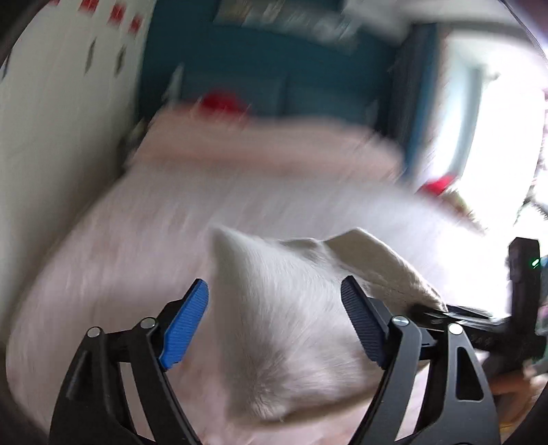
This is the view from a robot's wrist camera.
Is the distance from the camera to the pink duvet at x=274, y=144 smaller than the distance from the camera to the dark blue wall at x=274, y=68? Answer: Yep
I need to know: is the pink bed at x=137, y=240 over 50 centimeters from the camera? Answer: Nope
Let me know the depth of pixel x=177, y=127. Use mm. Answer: 855
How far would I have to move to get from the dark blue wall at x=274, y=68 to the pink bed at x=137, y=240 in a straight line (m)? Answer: 1.776
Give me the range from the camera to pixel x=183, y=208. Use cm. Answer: 53.9
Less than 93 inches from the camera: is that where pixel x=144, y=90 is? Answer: Yep
